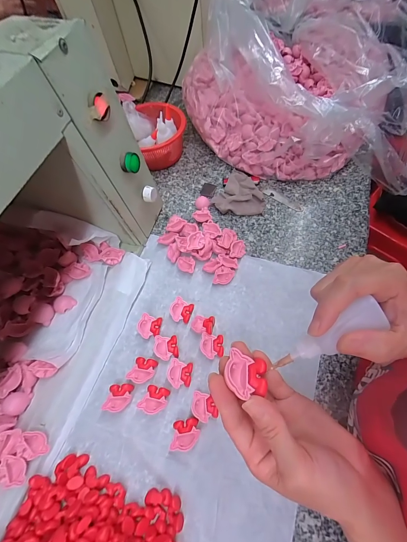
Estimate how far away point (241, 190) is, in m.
0.503
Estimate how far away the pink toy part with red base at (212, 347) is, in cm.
38.0
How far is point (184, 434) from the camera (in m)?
0.324
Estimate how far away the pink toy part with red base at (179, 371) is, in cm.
36.5
